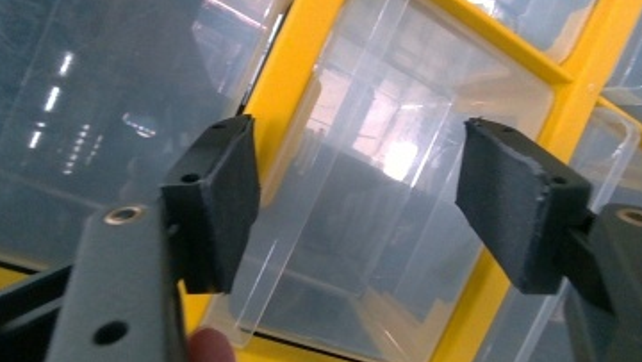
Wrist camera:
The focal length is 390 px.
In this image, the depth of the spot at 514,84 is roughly 13.0 cm.
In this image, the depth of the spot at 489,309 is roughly 13.3 cm.
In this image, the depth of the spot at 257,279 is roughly 10.9 cm.
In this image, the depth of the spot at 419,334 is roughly 13.3 cm.
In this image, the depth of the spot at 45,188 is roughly 14.5 cm.
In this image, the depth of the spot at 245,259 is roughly 10.9 cm.
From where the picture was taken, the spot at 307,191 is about 11.1 cm away.
